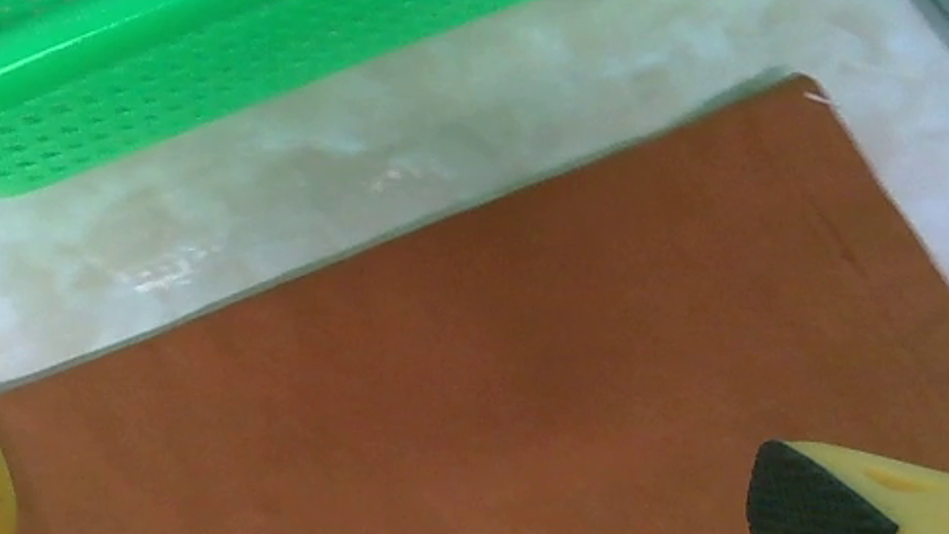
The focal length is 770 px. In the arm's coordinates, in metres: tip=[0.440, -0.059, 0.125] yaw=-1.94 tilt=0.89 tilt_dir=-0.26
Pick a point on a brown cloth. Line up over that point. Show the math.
Brown cloth: at (476, 435)
Where the gripper would land: (445, 514)
Offset right in the image: about 0.010 m
Offset up in the image: about 0.020 m
Image right, in the arm's axes = (cos(yaw), sin(yaw)) = (cos(-1.94), sin(-1.94)) = (-0.361, -0.933)
Image up, in the arm's axes = (-sin(yaw), cos(yaw)) = (0.933, -0.361)
Move = offset right * image right + offset up * image up = 0.010 * (-0.361, -0.933) + 0.020 * (0.933, -0.361) = (0.015, -0.017) m
Target = tip + move = (0.440, -0.059) + (0.015, -0.017) = (0.455, -0.076) m
Length of the move = sqrt(0.015^2 + (-0.017)^2) = 0.023 m
Lined up already (within 0.02 m)? 0.023 >= 0.02, so no
